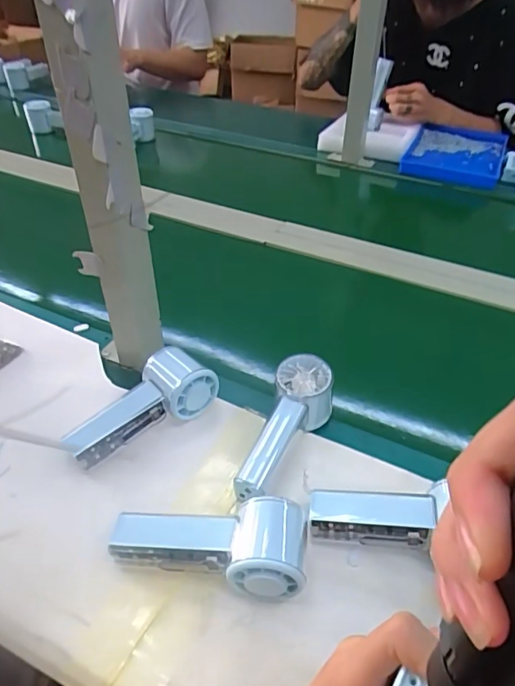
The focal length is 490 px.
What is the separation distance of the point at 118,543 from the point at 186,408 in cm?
14.4

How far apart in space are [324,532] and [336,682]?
7.08 inches

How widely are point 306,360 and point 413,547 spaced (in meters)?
0.192

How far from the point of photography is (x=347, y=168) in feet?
3.486

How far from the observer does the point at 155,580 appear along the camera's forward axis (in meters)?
0.382

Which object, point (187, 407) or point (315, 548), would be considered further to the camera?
point (187, 407)

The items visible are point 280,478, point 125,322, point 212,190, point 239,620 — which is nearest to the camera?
point 239,620

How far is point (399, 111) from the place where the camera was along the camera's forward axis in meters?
1.137

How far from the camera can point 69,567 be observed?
387 mm

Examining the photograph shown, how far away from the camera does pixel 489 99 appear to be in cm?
122.2

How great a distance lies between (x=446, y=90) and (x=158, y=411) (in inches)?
45.71

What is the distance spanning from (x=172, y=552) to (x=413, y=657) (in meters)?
0.217

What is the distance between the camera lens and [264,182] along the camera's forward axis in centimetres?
123.4

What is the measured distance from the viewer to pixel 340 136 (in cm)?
106.7

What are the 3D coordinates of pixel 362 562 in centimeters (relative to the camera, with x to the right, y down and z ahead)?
(8.5, 17.8, 39.1)

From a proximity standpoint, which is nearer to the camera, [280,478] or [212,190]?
[280,478]

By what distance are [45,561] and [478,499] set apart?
378 mm

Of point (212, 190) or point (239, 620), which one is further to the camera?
point (212, 190)

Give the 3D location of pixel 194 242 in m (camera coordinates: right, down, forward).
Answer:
(-0.093, -0.149, 0.743)

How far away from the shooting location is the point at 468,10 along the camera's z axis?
3.354ft

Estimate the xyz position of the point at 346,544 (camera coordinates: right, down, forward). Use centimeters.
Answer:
(7.3, 16.7, 40.1)

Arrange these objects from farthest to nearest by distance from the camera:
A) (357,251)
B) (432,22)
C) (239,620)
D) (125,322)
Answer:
(432,22) > (357,251) > (125,322) > (239,620)

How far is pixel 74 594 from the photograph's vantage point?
37.2 centimetres
